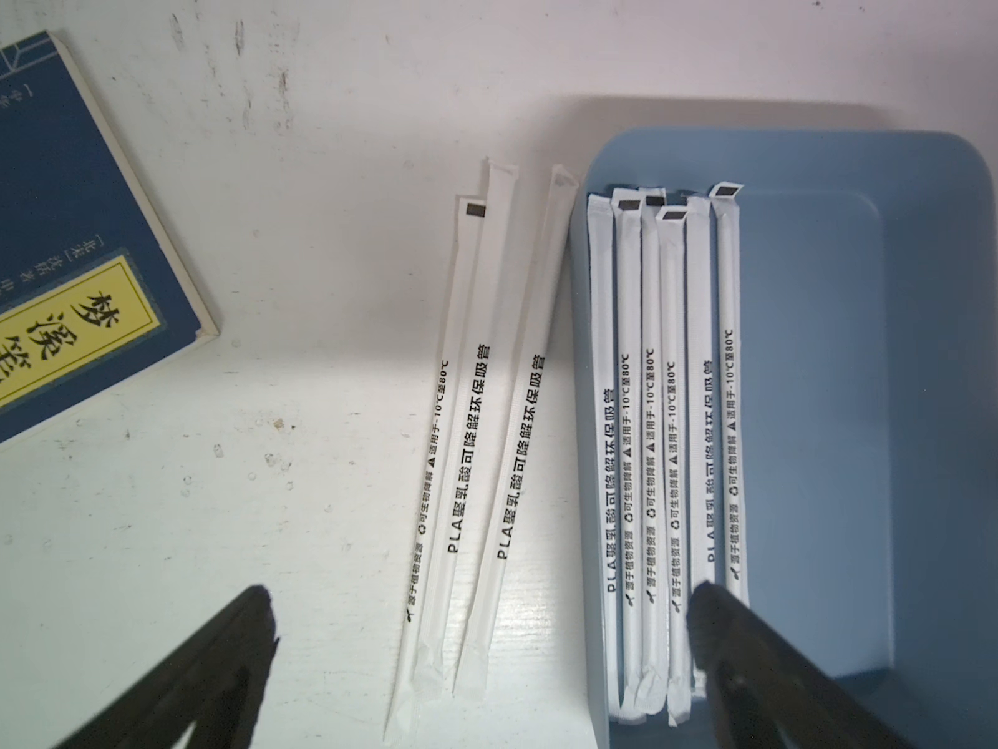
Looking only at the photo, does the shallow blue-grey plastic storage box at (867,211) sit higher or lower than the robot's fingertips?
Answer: Higher.
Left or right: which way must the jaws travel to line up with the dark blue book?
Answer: Left.
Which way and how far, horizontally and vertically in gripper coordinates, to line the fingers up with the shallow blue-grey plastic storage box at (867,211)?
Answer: Right by 19.5 centimetres; up by 5.8 centimetres.
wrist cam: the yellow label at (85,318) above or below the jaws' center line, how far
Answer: Up by 2.9 centimetres.
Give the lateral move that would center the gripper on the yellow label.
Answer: Left by 16.4 centimetres.
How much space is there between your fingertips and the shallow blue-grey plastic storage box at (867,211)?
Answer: 26.3 centimetres.
